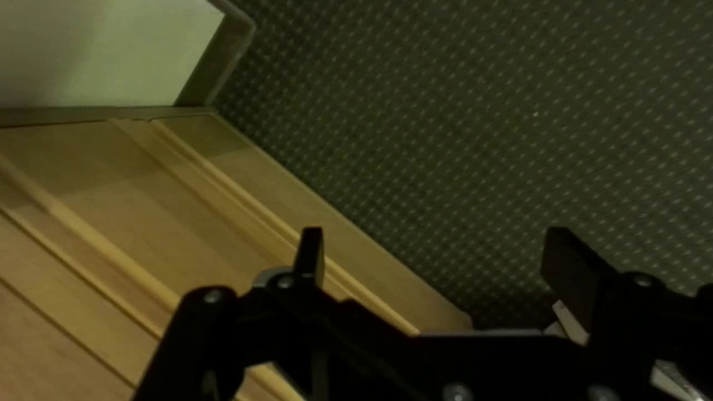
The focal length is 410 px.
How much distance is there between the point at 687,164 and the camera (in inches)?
27.45

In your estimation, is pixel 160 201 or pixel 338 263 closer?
pixel 160 201

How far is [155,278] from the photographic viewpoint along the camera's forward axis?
1.215ft

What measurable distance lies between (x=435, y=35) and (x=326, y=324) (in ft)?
2.35

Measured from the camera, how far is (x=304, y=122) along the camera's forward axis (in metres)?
0.80

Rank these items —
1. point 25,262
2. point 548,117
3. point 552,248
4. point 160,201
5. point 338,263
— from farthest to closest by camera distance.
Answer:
point 548,117, point 338,263, point 160,201, point 25,262, point 552,248

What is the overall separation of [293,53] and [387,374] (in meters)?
0.77

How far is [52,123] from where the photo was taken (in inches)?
17.91

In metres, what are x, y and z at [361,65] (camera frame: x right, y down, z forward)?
(0.007, -0.250, 0.750)

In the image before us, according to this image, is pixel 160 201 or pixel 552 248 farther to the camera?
pixel 160 201

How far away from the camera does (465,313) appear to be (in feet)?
2.76

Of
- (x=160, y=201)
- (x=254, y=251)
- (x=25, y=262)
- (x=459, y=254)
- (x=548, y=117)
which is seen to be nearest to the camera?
(x=25, y=262)

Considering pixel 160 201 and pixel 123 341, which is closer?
pixel 123 341

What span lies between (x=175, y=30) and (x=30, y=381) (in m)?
0.50

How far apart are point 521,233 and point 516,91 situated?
10.39 inches

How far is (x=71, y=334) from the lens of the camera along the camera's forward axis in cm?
29.2

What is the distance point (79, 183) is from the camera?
405mm

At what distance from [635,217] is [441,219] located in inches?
13.43

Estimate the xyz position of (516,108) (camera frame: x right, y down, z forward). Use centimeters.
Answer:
(27.9, -16.4, 72.3)

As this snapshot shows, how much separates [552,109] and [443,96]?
18.9cm

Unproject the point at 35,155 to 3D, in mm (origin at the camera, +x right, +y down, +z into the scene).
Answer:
(-312, -45, 396)

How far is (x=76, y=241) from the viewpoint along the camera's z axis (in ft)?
1.16

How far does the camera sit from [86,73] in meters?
0.50
